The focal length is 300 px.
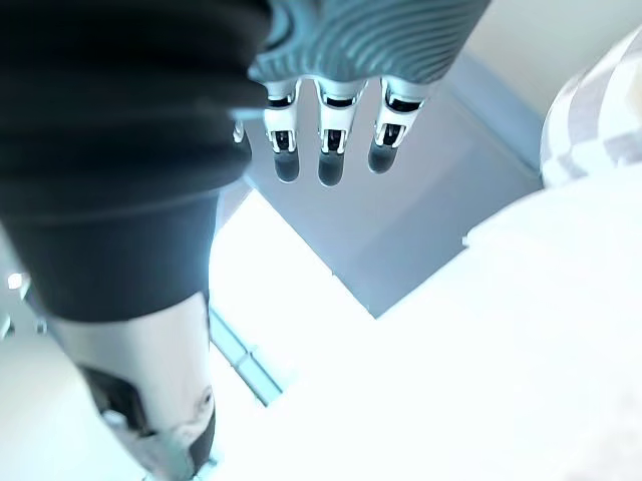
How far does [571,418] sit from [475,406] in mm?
33

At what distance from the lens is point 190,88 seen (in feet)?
0.157

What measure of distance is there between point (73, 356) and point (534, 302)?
190mm

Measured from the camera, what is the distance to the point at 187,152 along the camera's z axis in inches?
2.07

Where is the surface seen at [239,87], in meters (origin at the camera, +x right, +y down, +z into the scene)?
(-0.013, -0.029, 0.054)

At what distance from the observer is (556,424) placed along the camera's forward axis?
4.55 inches

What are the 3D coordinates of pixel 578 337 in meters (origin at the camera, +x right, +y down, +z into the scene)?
(0.118, 0.038, 0.134)

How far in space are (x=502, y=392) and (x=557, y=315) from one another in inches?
1.90

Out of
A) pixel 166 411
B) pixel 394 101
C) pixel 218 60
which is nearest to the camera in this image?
pixel 218 60

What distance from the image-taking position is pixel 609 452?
0.338 feet

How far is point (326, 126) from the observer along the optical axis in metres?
0.154

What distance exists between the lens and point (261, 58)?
6.9 centimetres

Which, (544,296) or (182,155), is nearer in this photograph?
(182,155)

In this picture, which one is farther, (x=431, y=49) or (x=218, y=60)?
(x=431, y=49)

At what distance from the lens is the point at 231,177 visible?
0.061 metres

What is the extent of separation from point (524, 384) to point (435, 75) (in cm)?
13.0

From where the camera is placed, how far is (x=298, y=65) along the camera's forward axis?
0.074 metres

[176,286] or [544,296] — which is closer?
[176,286]

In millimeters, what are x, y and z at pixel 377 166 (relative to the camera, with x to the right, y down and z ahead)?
(37, -49, 172)

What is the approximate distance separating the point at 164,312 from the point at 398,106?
11.7 cm

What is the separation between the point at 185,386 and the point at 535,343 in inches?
5.93

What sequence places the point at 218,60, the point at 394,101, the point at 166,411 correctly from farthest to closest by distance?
the point at 394,101
the point at 166,411
the point at 218,60

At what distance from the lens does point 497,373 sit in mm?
139
